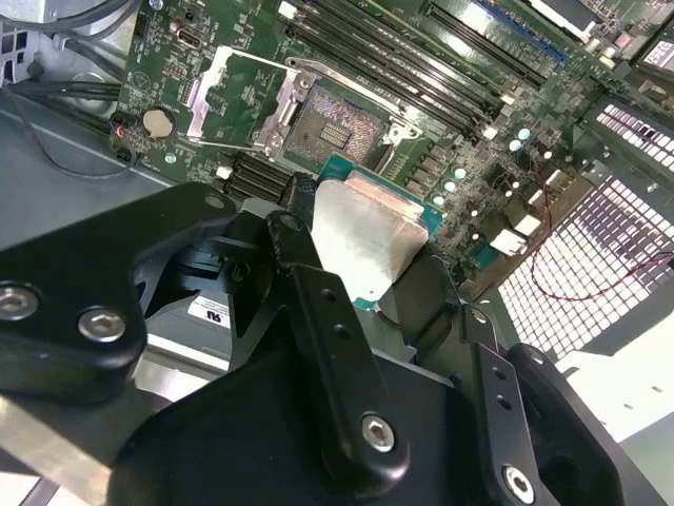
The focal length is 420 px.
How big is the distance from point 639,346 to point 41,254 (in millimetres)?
240

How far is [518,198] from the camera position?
1.032 feet

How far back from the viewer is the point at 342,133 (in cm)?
29.1

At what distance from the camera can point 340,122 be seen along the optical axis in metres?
0.287

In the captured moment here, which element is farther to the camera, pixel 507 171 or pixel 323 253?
pixel 507 171

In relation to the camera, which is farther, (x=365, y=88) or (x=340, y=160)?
(x=365, y=88)

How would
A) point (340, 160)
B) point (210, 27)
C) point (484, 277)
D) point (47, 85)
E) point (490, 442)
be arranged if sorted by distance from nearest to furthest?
point (490, 442), point (340, 160), point (210, 27), point (47, 85), point (484, 277)

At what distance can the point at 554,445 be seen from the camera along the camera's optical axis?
3.75 inches

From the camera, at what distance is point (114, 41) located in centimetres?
27.6

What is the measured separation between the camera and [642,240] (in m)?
0.229

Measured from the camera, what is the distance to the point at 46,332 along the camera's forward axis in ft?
0.180

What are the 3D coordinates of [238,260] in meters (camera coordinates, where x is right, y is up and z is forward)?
(-0.024, -0.002, 0.106)

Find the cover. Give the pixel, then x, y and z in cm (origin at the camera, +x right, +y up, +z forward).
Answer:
[204,90], at (-7.4, 9.1, 23.5)

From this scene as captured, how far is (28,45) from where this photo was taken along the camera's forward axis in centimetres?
27.3

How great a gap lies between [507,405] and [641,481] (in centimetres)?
3.1

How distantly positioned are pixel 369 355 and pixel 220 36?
253 millimetres

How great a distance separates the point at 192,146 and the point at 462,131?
193 mm

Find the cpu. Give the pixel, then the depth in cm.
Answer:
[364, 238], 14.5 cm

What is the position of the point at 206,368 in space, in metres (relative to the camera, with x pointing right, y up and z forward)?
(-0.066, -0.061, 0.216)
